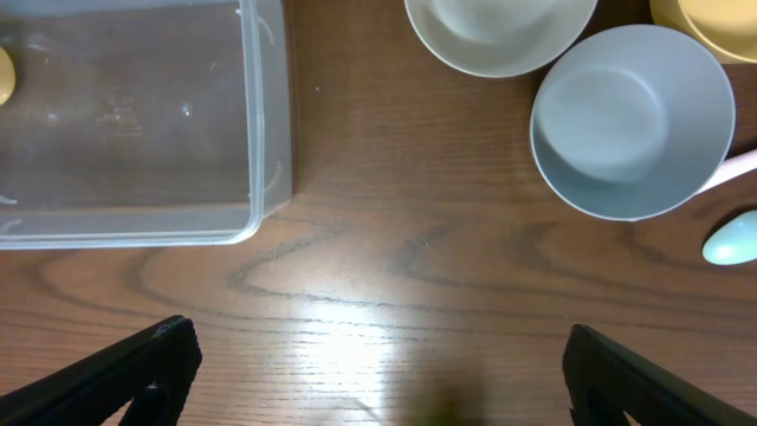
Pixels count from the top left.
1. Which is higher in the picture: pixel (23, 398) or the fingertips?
The fingertips are higher in the picture.
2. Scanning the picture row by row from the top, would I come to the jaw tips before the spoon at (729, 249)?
No.
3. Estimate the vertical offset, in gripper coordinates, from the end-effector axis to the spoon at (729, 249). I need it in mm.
The gripper's vertical error to the spoon at (729, 249), expressed in its own frame, is 68 millimetres down.
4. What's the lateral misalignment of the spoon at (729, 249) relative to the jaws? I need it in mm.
About 255 millimetres right, I think.
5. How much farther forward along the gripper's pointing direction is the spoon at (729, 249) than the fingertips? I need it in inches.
Close to 6.7 inches.
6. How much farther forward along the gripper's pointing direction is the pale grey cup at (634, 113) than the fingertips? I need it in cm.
21.0 centimetres along the approach axis.
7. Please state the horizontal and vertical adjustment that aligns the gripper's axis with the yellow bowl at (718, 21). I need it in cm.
To center the yellow bowl at (718, 21) on the tool axis, the gripper moves 23.6 centimetres right and 8.1 centimetres up.
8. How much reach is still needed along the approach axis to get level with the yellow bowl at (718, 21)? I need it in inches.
8.8 inches or so.
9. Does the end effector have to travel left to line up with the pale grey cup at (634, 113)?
no
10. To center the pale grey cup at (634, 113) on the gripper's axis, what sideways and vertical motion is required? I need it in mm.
Move the gripper 187 millimetres right and 21 millimetres up.
